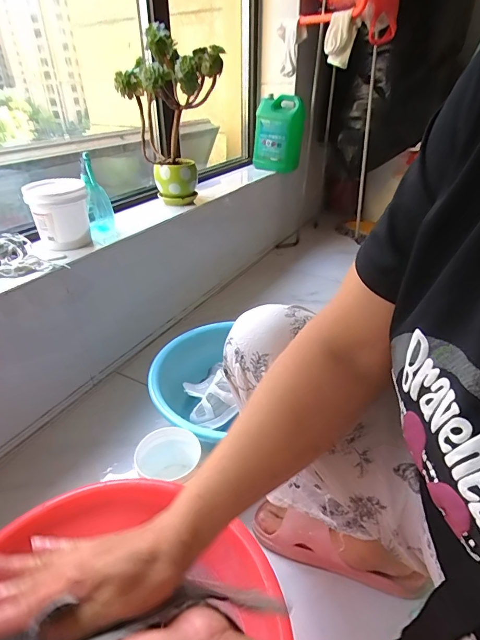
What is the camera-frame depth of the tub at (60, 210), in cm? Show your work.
Edges: (56, 178), (56, 251)
Physical size across the line of sight ≈ 16.1 cm
Size in the image = 251 − 178 = 73 px
Focal length ≈ 380 px
Depth = focal length × physical size ÷ size in the image = 380 × 16.1 ÷ 73 = 83.8 cm
